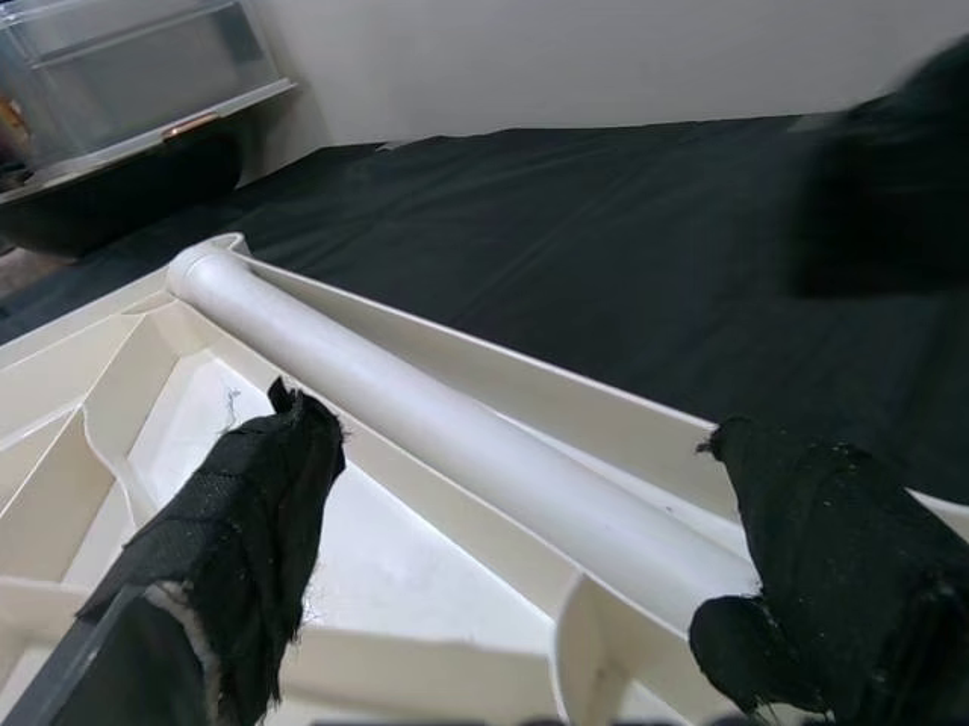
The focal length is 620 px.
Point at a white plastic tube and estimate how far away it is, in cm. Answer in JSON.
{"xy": [647, 558], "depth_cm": 13.5}
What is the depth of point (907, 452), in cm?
17.5
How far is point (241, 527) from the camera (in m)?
0.068
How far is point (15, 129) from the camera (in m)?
0.680
